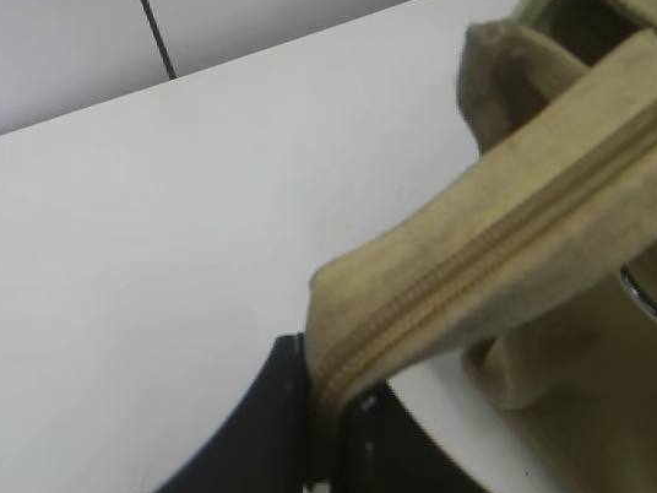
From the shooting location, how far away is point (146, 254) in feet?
1.114

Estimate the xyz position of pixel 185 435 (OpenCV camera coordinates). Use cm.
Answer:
(-6.4, 8.4, 27.2)

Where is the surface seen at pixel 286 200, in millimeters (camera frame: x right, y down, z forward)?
(-25, -27, 352)

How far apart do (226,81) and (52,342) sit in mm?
219

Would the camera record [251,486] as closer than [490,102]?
Yes

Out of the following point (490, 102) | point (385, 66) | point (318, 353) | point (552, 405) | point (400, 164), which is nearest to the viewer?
point (318, 353)

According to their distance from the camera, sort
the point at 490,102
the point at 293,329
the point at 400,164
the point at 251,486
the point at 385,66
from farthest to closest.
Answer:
the point at 385,66
the point at 400,164
the point at 293,329
the point at 490,102
the point at 251,486

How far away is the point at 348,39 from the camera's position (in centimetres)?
44.5

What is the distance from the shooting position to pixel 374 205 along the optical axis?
34.2 centimetres

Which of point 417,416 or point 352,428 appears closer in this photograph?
point 352,428

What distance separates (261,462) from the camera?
76 millimetres

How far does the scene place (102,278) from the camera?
13.07 inches

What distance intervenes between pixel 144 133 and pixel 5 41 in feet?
0.355

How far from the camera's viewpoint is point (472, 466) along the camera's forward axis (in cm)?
25.2

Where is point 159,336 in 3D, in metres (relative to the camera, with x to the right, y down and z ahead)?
(-0.085, 0.046, 0.305)

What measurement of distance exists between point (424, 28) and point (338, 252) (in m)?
0.213

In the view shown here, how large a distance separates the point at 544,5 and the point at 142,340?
0.243m

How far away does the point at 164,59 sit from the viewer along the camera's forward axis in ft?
1.502

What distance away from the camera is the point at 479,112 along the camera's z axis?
140mm

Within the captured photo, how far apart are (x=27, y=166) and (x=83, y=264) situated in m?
0.107

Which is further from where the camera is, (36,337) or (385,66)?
(385,66)

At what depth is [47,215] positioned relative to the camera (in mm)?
368

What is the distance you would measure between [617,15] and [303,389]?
102mm
